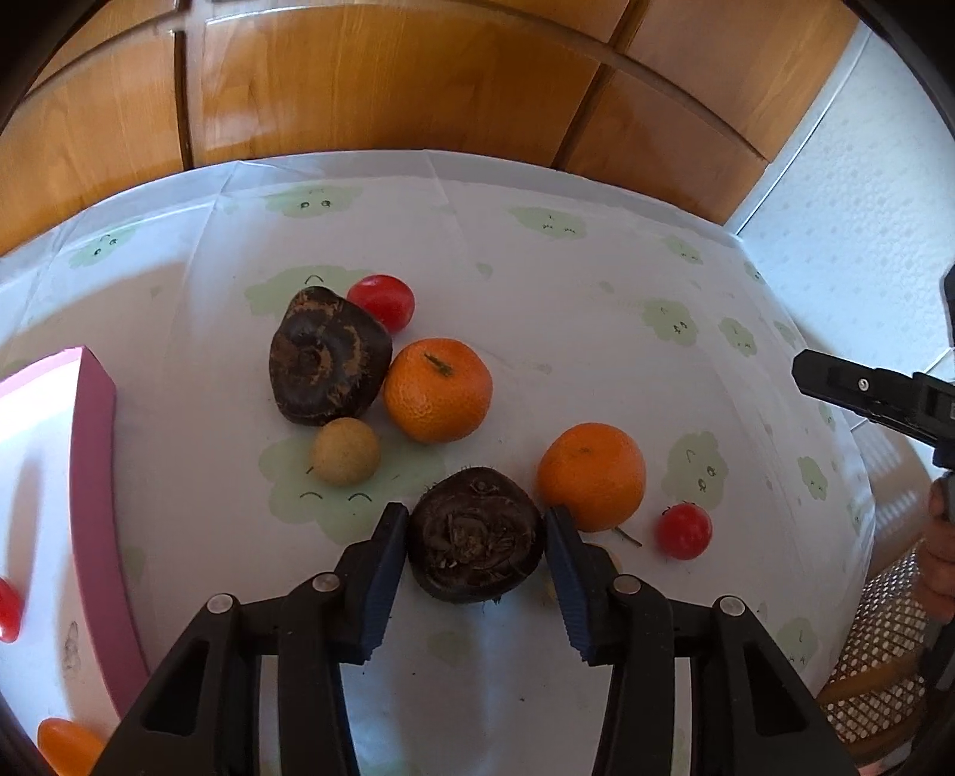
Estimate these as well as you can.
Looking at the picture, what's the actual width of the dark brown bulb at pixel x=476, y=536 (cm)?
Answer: 4.4
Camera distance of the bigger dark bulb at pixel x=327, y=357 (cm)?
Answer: 11.9
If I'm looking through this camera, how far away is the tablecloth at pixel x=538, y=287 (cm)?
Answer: 21.1
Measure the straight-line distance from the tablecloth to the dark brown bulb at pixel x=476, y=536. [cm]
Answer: 16.0
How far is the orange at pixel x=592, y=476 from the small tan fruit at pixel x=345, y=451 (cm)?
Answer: 8.4
